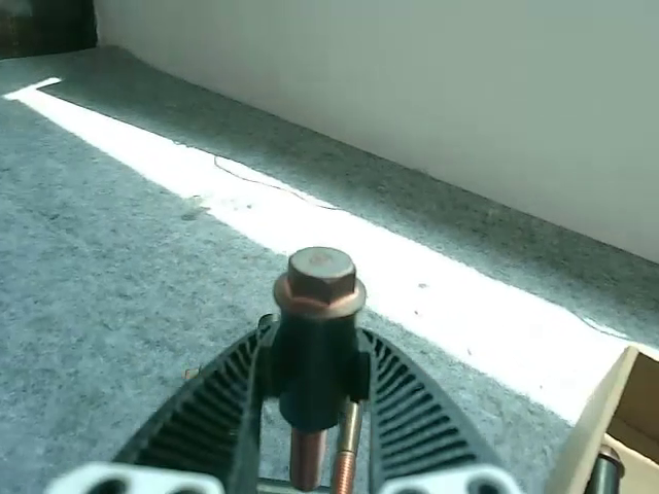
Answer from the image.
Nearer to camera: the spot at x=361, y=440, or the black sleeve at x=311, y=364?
The black sleeve at x=311, y=364.

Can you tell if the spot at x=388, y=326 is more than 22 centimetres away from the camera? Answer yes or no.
Yes.

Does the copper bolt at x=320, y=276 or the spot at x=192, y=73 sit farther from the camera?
The spot at x=192, y=73.

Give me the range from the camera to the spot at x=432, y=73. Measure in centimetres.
Approximately 45.0 centimetres.

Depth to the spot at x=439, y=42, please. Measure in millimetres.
Approximately 434 millimetres.

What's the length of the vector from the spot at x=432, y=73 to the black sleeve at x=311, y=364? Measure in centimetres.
Approximately 40.5 centimetres.

